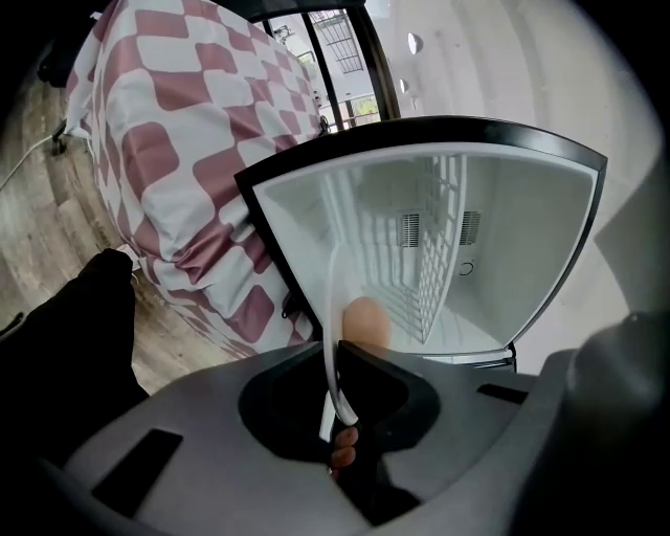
the spot at pixel (244, 307)/the spot at pixel (347, 227) closer to camera: the spot at pixel (244, 307)
depth at the spot at pixel (442, 298): 20.8 cm
lens-to-spot at pixel (266, 210) distance: 17.5 cm
nearer the camera, the spot at pixel (190, 226) or the spot at pixel (272, 232): the spot at pixel (190, 226)
the spot at pixel (275, 190) depth estimate: 17.0 cm
